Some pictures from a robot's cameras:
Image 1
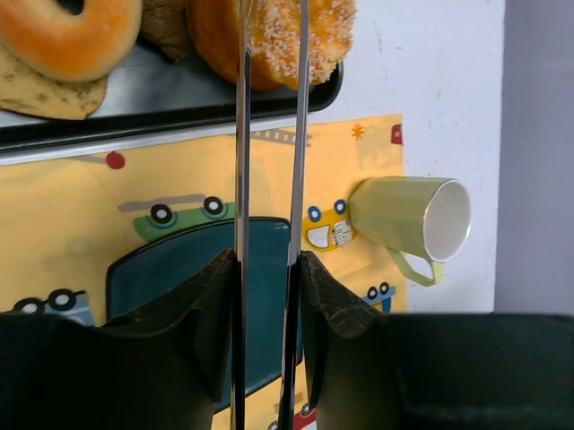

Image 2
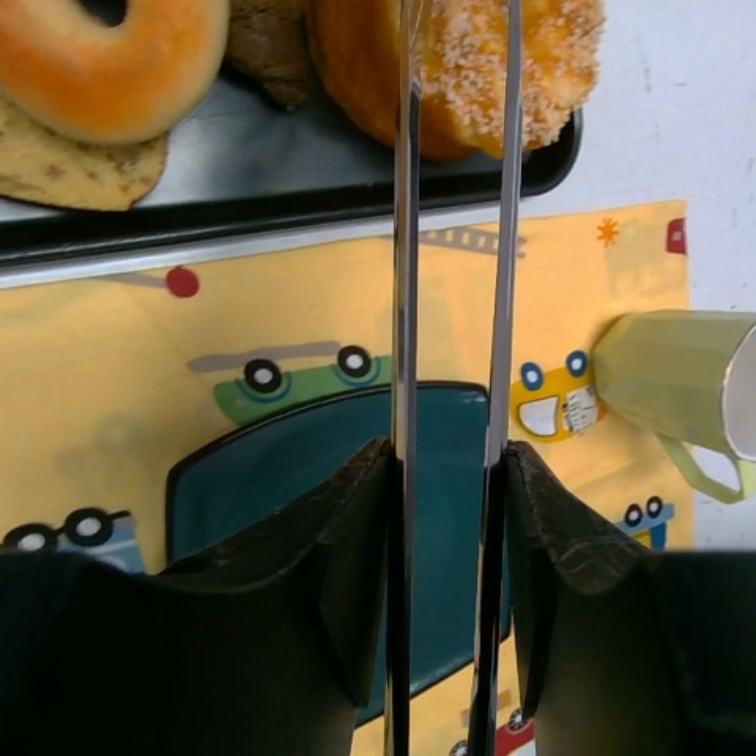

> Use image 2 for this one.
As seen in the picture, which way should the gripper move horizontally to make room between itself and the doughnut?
Right.
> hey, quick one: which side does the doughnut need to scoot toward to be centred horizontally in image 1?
Right.
